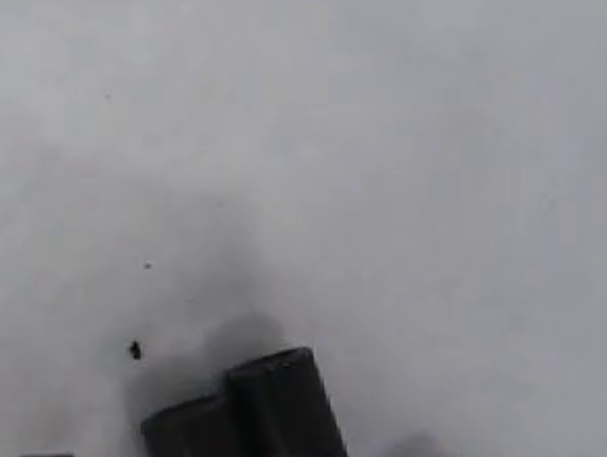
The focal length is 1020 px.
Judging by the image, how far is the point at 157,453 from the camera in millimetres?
184

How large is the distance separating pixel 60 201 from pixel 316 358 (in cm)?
6.2

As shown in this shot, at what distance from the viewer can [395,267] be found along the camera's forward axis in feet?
0.733

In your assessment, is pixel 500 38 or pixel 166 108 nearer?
pixel 166 108

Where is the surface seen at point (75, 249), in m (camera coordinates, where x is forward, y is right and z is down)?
(0.190, -0.043, 0.004)

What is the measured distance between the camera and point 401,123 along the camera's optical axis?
229mm

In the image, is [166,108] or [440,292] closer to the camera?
[166,108]

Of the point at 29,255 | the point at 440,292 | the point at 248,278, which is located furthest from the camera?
the point at 440,292

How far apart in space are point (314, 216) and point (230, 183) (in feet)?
0.066

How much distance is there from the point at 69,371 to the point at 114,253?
0.024 metres

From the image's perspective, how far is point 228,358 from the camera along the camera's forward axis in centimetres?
20.2

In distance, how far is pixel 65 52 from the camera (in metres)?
0.195

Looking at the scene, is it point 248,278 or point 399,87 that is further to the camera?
point 399,87

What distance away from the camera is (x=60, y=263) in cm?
18.9

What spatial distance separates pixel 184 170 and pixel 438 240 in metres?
0.061

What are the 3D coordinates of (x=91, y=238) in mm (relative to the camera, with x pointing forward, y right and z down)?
(192, -40, 2)

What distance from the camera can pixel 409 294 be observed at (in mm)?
224

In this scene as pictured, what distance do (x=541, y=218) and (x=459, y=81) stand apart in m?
0.037

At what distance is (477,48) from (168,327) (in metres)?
0.099

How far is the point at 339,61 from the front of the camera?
22.4cm

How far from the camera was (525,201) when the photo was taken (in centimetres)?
24.2

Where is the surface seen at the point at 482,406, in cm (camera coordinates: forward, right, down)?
(22.9, 3.8, 3.9)

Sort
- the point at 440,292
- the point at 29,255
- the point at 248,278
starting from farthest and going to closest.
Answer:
the point at 440,292 → the point at 248,278 → the point at 29,255
